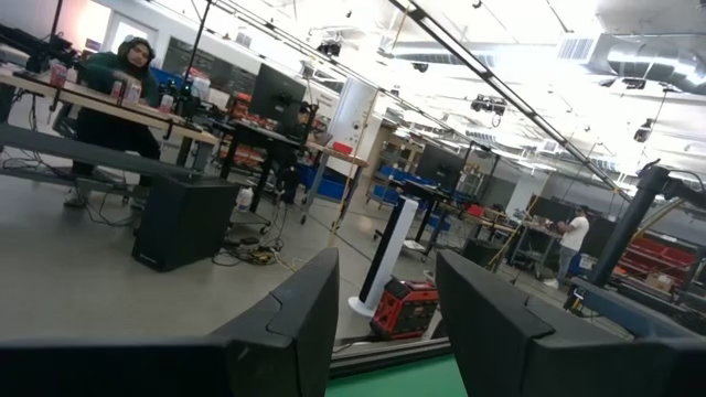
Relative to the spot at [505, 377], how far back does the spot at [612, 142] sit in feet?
13.9

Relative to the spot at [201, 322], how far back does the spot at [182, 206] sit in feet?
0.8

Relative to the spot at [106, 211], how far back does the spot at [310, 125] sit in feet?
2.3

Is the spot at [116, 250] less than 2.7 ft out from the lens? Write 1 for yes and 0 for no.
0

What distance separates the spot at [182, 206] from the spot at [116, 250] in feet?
1.6

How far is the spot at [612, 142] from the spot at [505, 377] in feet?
17.4

